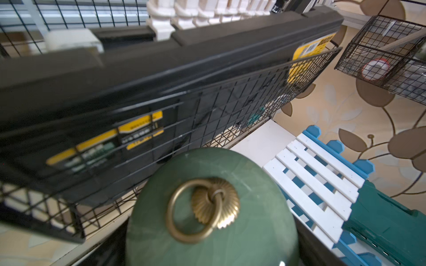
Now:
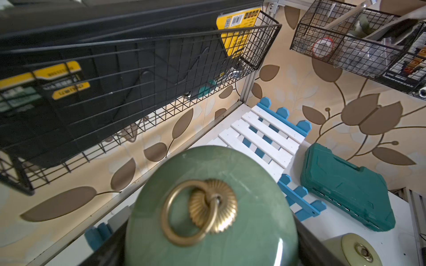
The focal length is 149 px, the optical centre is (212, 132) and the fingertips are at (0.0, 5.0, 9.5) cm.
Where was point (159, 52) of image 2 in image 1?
[235, 90]
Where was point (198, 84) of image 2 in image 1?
[252, 113]
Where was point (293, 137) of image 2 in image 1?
[350, 178]
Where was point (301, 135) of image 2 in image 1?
[360, 177]
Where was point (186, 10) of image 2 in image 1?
[275, 43]
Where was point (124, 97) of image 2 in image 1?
[190, 136]
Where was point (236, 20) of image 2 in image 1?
[311, 48]
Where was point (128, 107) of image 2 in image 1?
[189, 146]
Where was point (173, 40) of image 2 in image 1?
[252, 76]
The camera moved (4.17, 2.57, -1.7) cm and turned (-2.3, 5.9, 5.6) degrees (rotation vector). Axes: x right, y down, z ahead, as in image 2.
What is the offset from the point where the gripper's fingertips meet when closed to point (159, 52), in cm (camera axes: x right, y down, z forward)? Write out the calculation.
Match in image 1: (235, 90)
Lens distortion: small
With the camera's turn undone = (235, 90) rotated by (2.3, -5.9, -5.6) degrees = (215, 83)
Disparity in x = 215 - 159 = 56 px
Pixels from centre = 215 - 212 = 3 px
Depth = (focal length · move right - pixels from centre · move ahead) / disparity = (149 · 4.17 - 3 · (-1.7)) / 56 = (621.33 - (-5.1)) / 56 = 626.43 / 56 = 11.2 cm
Right of the camera ≈ -4.0 cm
Down from the camera ≈ -5.6 cm
From the fingertips = (right, down, depth) - fingertips = (-4.0, -5.6, 11.2) - (0.0, 5.0, 9.5) = (-4.0, -10.6, 1.7) cm
Between the fingers? no
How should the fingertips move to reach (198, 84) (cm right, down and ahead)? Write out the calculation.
Match in image 1: (252, 113)
Lens distortion: small
With the camera's turn undone = (252, 113) rotated by (2.3, -5.9, -5.6) degrees = (234, 104)
Disparity in x = 234 - 198 = 36 px
Pixels from centre = 234 - 212 = 22 px
Depth = (focal length · move right - pixels from centre · move ahead) / disparity = (149 · 4.17 - 22 · (-1.7)) / 36 = (621.33 - (-37.4)) / 36 = 658.73 / 36 = 18.3 cm
Right of the camera ≈ -1.7 cm
Down from the camera ≈ -5.5 cm
From the fingertips = (right, down, depth) - fingertips = (-1.7, -5.5, 18.3) - (0.0, 5.0, 9.5) = (-1.7, -10.5, 8.8) cm
Between the fingers? no
